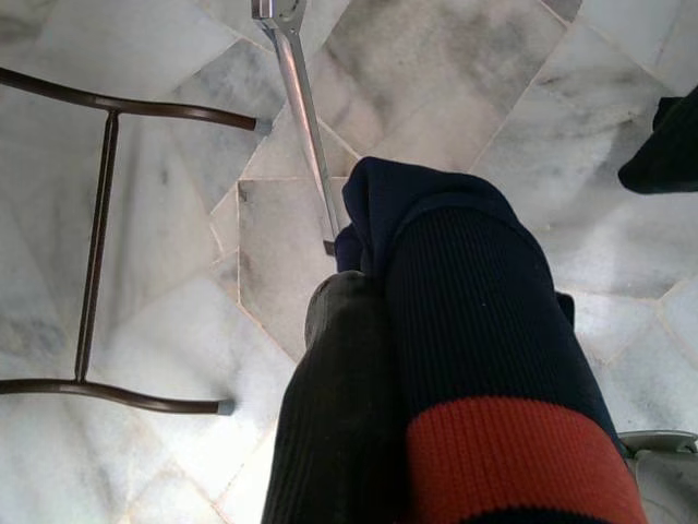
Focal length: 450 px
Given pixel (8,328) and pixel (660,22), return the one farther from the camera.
Pixel (8,328).
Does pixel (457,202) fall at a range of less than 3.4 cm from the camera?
No.
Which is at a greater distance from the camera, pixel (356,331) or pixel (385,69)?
Pixel (385,69).
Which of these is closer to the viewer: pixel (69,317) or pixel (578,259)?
Pixel (578,259).
